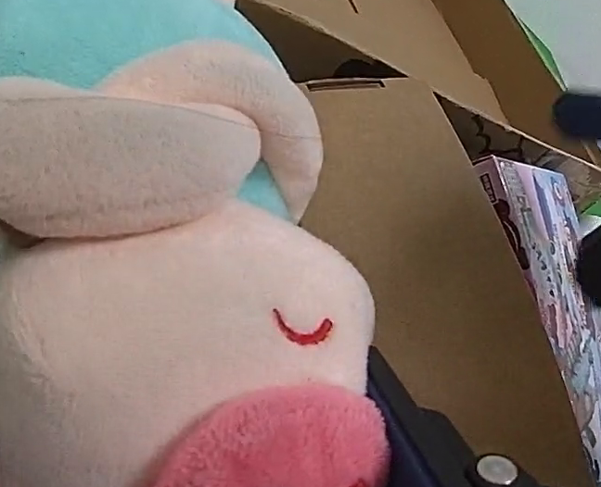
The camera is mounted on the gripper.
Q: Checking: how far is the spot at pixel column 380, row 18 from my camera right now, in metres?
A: Around 0.427 m
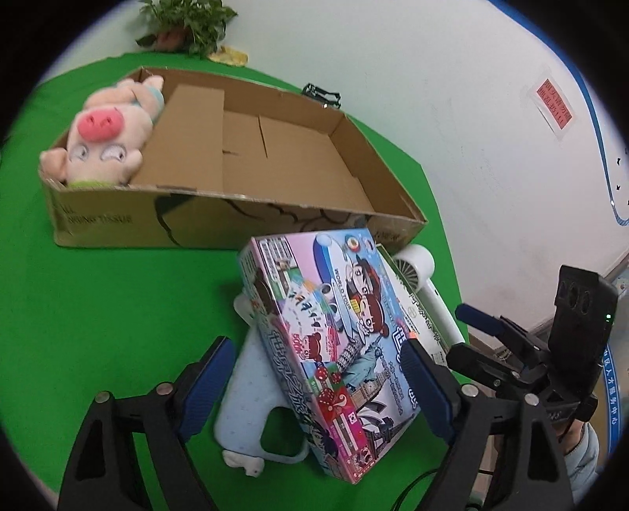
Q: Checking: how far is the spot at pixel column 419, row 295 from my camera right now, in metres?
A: Around 0.304 m
